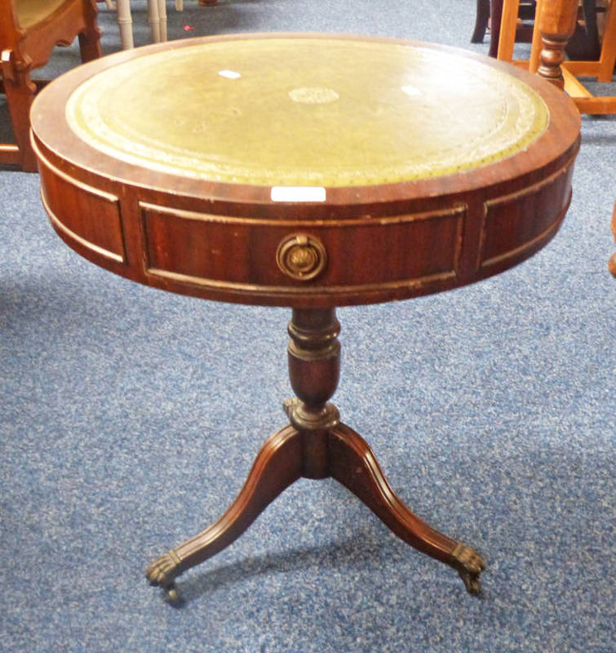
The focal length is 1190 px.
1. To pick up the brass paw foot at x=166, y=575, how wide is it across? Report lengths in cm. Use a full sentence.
The width across the brass paw foot at x=166, y=575 works out to 5 centimetres.
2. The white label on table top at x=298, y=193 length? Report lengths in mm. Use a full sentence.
The estimate for the length of the white label on table top at x=298, y=193 is 51 millimetres.
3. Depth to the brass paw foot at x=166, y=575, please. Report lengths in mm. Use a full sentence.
The distance from the camera to the brass paw foot at x=166, y=575 is 1559 millimetres.
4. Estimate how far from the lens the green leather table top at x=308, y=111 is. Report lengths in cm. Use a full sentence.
The z-distance from the camera to the green leather table top at x=308, y=111 is 132 centimetres.
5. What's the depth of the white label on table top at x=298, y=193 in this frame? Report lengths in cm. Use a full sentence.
The z-distance from the camera to the white label on table top at x=298, y=193 is 114 centimetres.
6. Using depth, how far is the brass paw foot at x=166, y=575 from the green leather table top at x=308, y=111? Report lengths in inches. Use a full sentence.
The distance separating the brass paw foot at x=166, y=575 and the green leather table top at x=308, y=111 is roughly 25 inches.
